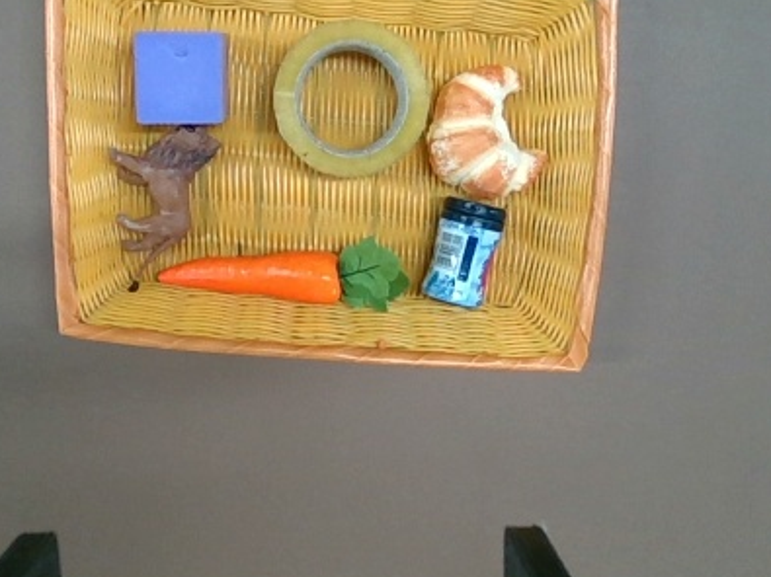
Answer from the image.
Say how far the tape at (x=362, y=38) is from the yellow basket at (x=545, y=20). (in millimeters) 136
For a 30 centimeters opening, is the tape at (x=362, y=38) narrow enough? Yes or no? yes
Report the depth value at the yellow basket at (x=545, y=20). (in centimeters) 55.5
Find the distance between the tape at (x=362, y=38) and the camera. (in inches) 21.6
